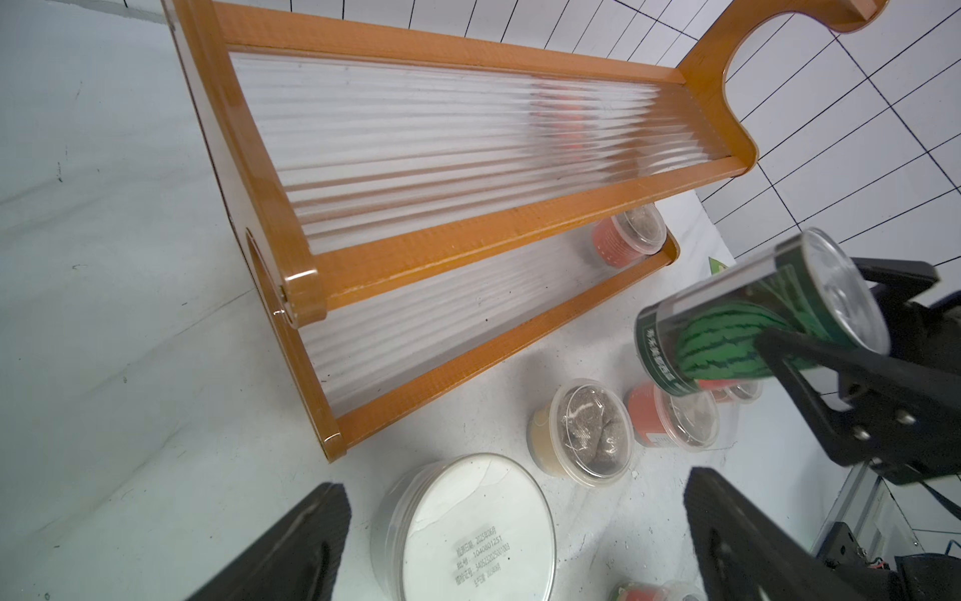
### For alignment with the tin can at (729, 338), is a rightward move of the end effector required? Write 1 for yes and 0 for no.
1

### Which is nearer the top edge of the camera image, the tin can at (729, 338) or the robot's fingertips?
The tin can at (729, 338) is nearer the top of the camera image than the robot's fingertips.

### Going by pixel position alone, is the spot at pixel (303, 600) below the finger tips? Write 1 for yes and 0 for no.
1.

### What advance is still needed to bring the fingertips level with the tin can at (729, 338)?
0.103 meters ahead.

